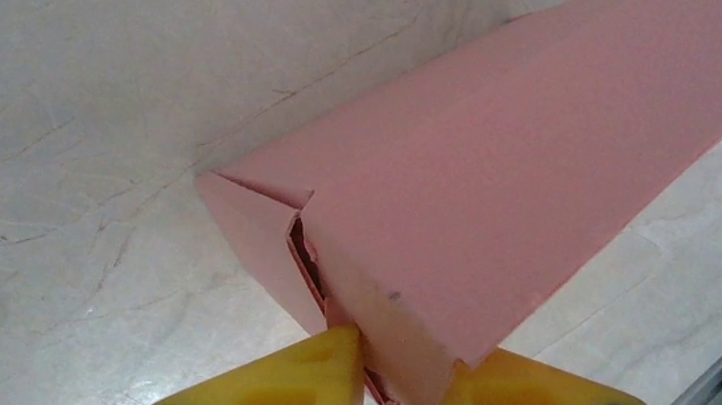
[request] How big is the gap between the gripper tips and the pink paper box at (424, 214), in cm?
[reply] 2.9
